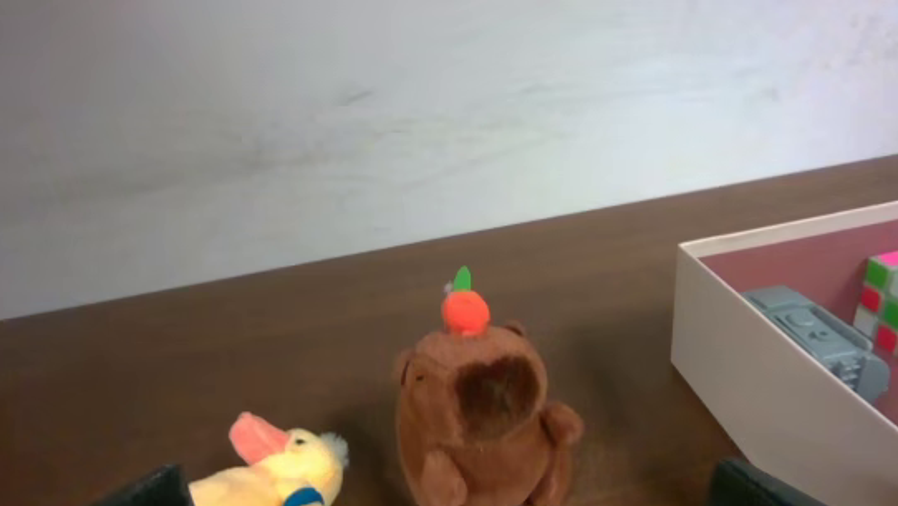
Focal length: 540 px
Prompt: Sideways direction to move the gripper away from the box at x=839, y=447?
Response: left

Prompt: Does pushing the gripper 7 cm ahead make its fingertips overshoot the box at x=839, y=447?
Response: No.

